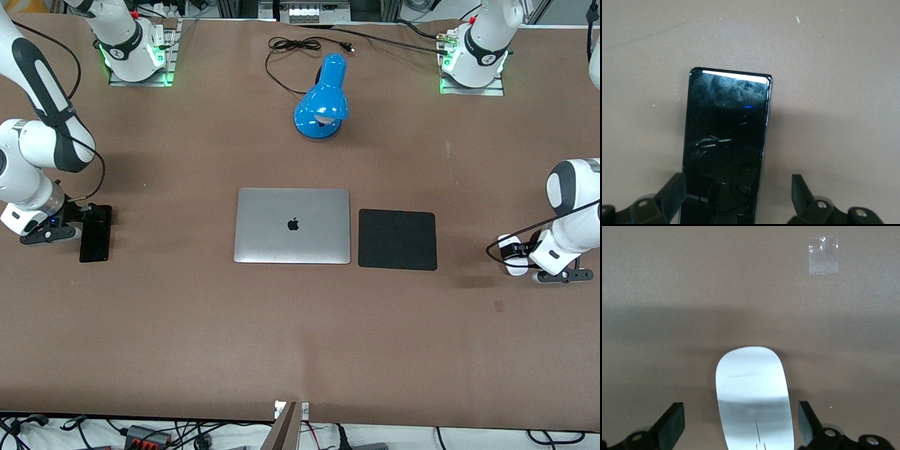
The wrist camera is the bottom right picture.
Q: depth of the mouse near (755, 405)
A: 164 millimeters
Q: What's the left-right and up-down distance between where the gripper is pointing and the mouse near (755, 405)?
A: right: 11 millimeters, down: 0 millimeters
